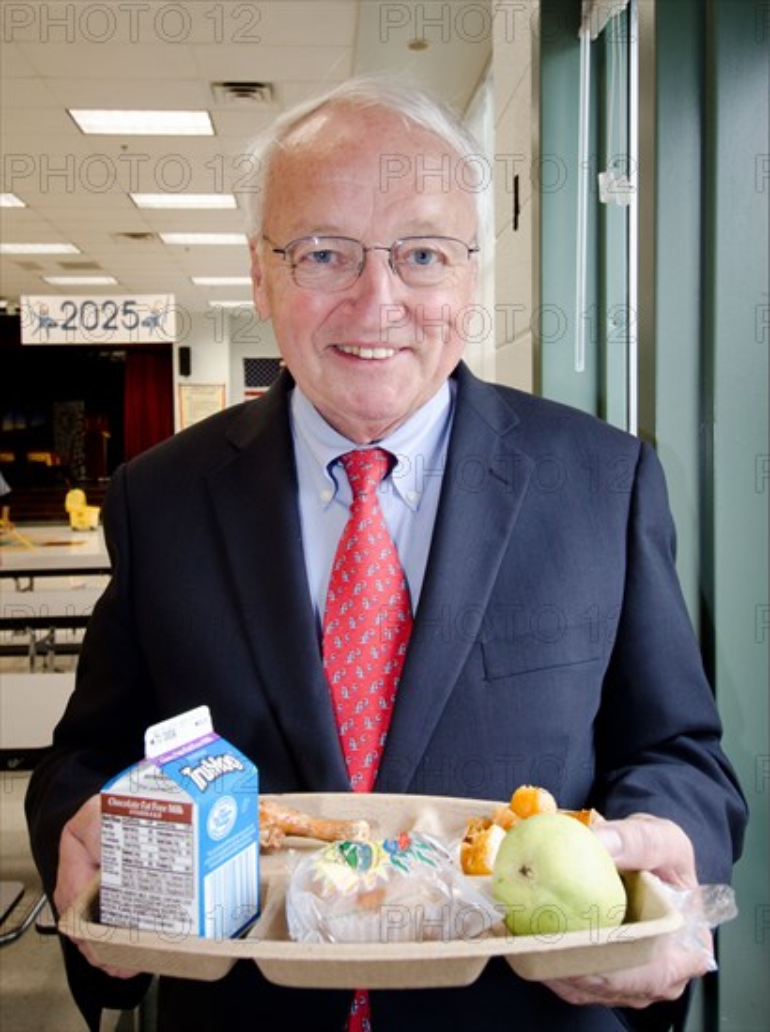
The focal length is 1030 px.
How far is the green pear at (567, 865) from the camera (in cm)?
86.7
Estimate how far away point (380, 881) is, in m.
0.886
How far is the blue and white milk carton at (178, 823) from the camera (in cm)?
89.6
